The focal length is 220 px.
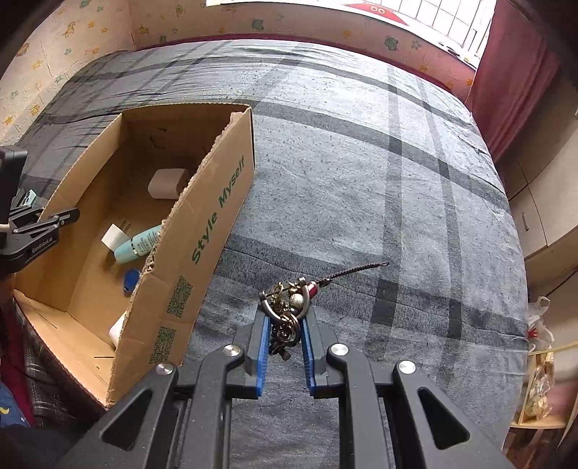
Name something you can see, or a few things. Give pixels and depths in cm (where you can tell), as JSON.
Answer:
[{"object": "trailing cord", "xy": [354, 271]}, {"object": "cardboard box", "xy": [217, 217], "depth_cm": 20.5}, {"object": "keychain", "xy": [289, 307], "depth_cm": 10.9}]

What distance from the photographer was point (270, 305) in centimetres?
11.0

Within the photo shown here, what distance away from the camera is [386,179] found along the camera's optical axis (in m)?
0.311

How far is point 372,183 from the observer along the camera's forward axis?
30.4 centimetres

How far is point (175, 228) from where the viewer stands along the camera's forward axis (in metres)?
0.140

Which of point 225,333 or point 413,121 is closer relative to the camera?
point 225,333

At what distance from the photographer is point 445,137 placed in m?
0.392

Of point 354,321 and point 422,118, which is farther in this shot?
point 422,118

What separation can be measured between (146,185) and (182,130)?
10.6cm

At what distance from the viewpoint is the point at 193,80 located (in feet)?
1.419

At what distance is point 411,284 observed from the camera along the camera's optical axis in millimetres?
241

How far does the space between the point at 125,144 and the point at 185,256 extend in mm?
248

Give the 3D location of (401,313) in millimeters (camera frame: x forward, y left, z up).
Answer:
(225, -135, -73)

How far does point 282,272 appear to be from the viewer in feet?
0.800

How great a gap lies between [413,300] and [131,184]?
0.438 meters

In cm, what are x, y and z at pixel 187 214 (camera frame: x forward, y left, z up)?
(15.1, 7.2, 2.6)

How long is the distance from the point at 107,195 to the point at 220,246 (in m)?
0.213

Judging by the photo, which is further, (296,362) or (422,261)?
(422,261)
